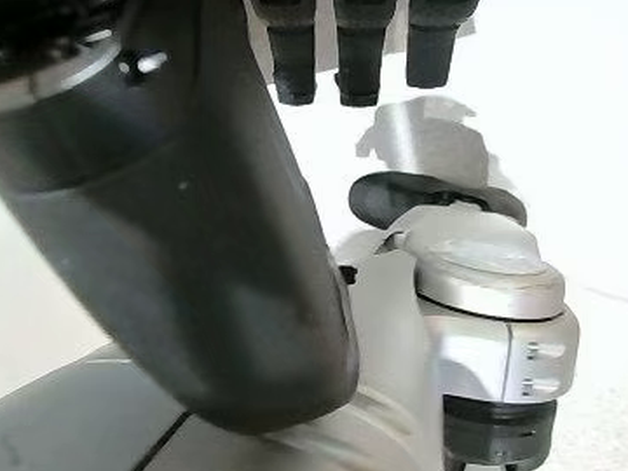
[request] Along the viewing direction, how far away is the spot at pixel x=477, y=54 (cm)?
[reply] 59.0
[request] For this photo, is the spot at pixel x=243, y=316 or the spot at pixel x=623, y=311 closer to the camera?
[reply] spot at pixel x=243, y=316
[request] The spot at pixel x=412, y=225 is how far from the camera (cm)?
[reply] 31.3
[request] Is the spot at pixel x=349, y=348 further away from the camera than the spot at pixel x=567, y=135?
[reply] Nope
